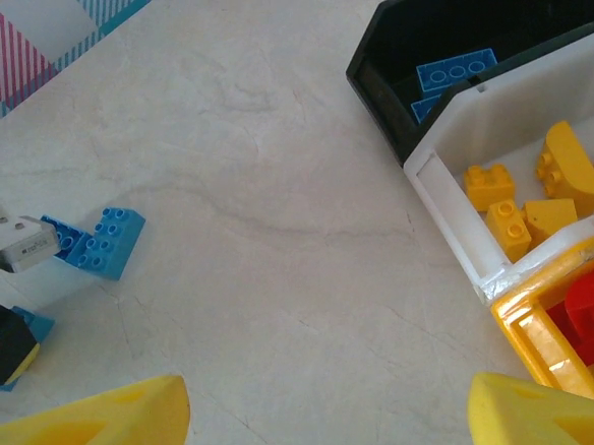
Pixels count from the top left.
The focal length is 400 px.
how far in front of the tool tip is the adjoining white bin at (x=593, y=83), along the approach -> Still 23.1 cm.
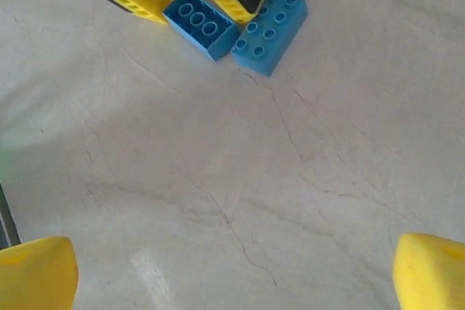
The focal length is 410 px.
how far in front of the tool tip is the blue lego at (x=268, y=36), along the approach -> Still 23.6 cm.
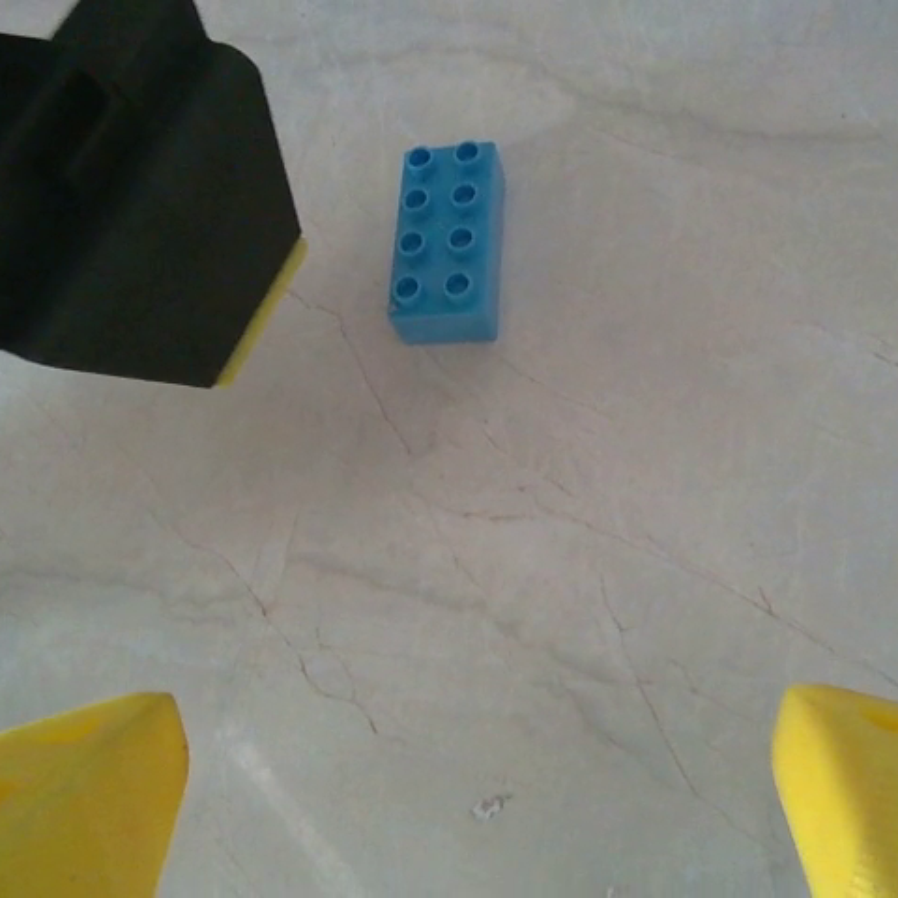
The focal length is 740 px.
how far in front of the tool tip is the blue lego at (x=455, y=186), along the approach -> Still 18.0 cm.
